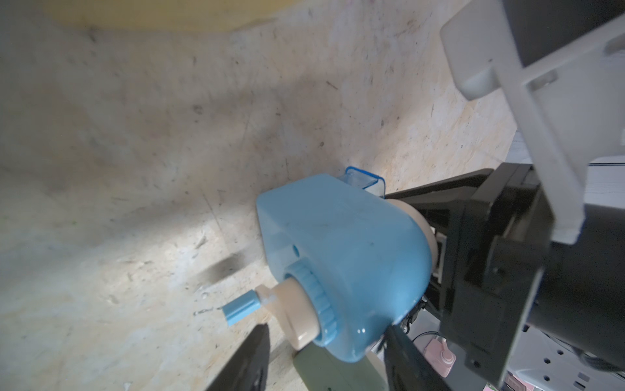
### Is the target, the blue sharpener at column 341, row 244, left or right of where the fingers are?
Right.

### Ignoring left-right and up-down, how far ahead of the fingers along the gripper's axis is the blue sharpener at column 341, row 244?
0.9 centimeters.

### vertical offset, wrist-cam image, gripper line to the blue sharpener at column 341, row 244
3.4 centimeters up.

